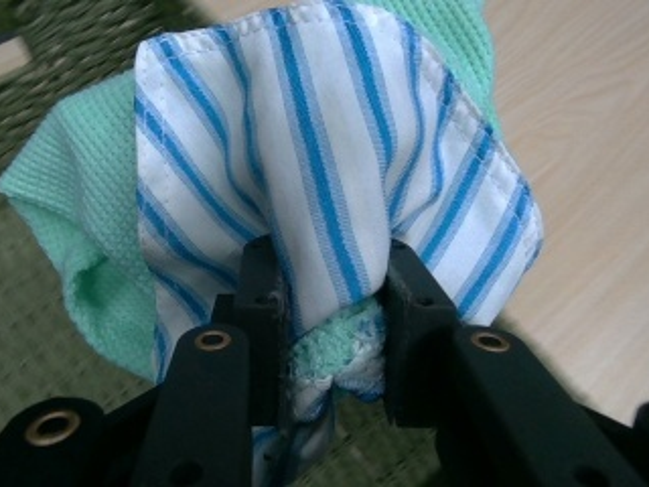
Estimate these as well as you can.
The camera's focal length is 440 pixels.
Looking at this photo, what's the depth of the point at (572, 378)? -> Approximately 11.5 inches.
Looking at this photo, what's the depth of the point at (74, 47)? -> Approximately 10.6 inches.
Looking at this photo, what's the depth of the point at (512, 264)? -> Approximately 4.4 inches.
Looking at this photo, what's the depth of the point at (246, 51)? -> Approximately 3.6 inches.
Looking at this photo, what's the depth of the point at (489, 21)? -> Approximately 16.9 inches.
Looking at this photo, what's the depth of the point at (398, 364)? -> Approximately 3.2 inches.
